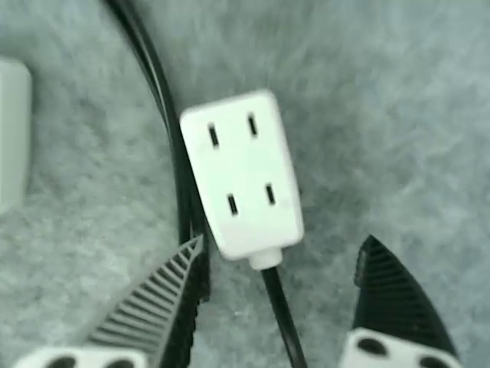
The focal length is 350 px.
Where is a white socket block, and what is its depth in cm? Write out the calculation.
Position in the image: (16, 80)
Edges: (16, 60), (16, 206)
Size in the image = 206 - 60 = 146 px
Real size: about 4.8 cm
Depth = focal length * real size / size in the image = 350 * 4.8 / 146 = 11.5 cm
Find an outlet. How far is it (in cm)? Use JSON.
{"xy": [233, 136], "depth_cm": 9.8}
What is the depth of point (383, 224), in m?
0.13
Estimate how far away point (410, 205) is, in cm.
12.7
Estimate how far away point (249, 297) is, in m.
0.13
